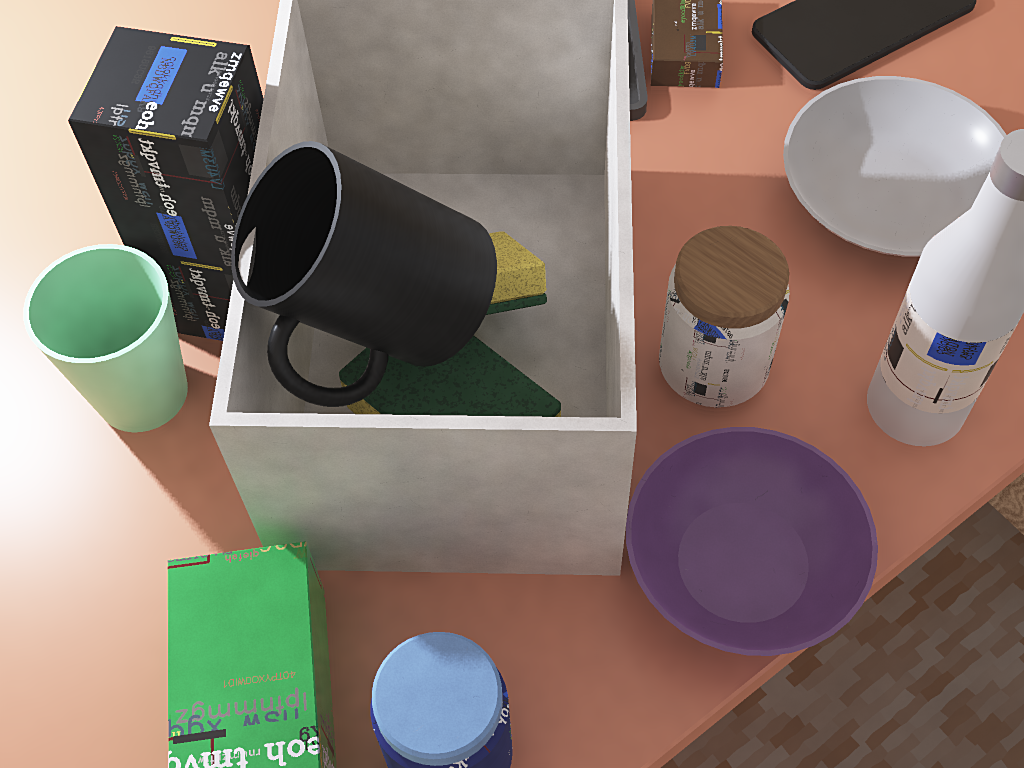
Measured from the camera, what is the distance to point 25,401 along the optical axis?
2.745 feet

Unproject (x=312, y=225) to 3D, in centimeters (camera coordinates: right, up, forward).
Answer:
(-10.6, 8.4, 71.0)

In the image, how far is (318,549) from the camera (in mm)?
748

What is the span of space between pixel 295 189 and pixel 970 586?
43.38 inches

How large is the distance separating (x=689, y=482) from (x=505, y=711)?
19.9 cm

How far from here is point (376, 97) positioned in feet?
2.811

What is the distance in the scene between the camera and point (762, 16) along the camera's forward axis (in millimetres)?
984

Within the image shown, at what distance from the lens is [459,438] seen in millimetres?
632

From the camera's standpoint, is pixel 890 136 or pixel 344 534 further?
pixel 890 136

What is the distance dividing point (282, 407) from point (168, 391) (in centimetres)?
8.6

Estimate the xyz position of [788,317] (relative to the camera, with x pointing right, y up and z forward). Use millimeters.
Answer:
(177, 42, 855)

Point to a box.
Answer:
(686,43)

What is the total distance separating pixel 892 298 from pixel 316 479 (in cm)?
40.4

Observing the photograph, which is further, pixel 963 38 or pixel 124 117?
pixel 963 38

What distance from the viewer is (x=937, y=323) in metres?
0.706

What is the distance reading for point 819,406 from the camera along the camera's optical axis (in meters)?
0.821

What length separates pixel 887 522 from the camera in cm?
78.0

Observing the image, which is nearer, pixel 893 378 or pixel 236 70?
pixel 236 70
